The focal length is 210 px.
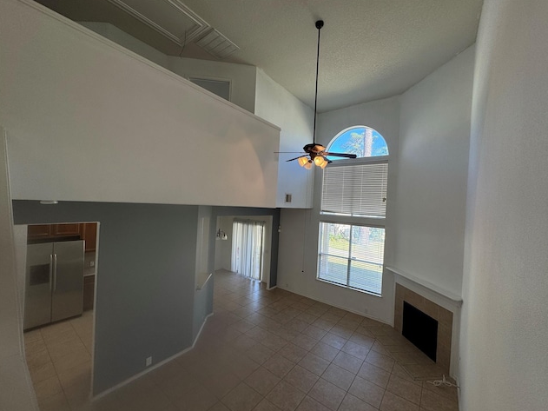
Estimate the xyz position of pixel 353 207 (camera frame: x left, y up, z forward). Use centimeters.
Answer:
(-214, -5, 566)

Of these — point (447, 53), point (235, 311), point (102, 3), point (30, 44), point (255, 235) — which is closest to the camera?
point (30, 44)

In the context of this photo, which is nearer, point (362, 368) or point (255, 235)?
point (362, 368)

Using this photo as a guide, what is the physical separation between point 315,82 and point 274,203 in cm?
312

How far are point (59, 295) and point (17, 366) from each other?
198 cm

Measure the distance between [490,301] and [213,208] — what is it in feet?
15.2

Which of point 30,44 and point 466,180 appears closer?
point 30,44

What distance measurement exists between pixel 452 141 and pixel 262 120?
331 cm

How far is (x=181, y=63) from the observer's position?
421 cm

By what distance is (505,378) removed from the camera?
104 centimetres

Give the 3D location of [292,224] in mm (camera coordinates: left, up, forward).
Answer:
(-591, -615, 6792)

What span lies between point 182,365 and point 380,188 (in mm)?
5525

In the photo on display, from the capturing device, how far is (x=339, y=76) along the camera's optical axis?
4531mm

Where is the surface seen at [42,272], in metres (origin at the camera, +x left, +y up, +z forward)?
(2.77, -0.80, 2.52)

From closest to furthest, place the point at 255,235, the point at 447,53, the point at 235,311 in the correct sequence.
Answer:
the point at 447,53, the point at 235,311, the point at 255,235

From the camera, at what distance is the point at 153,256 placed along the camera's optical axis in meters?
3.46

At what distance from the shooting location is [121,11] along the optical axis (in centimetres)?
317

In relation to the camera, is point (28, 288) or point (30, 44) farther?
point (28, 288)

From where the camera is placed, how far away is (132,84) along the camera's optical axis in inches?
76.6

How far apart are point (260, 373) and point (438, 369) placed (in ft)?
10.1

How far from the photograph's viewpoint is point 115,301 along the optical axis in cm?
307

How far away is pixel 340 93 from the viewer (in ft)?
17.0

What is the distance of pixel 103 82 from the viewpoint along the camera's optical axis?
1.77 m
